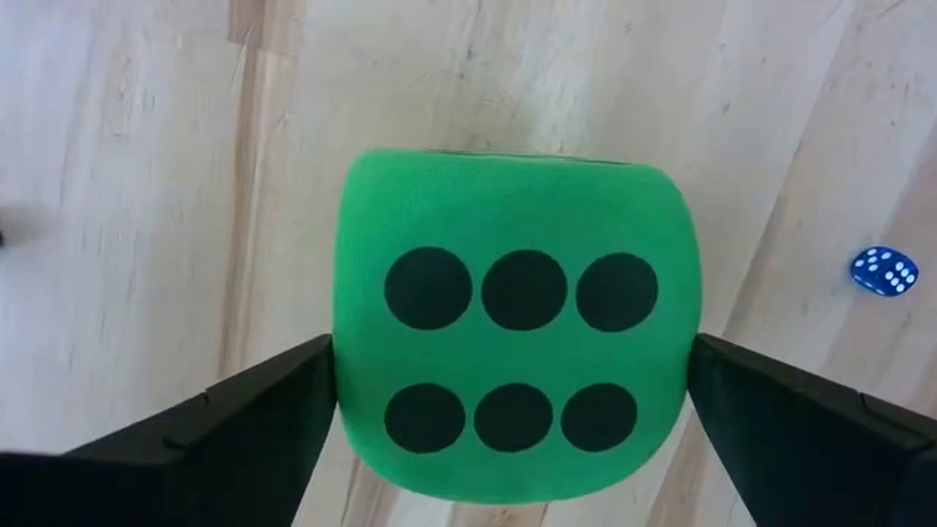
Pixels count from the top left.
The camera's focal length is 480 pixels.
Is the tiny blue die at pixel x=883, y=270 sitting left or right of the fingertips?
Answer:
right
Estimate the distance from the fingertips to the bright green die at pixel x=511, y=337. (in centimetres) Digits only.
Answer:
1.7
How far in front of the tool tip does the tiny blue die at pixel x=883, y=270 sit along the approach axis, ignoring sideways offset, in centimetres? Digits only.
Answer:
6.7
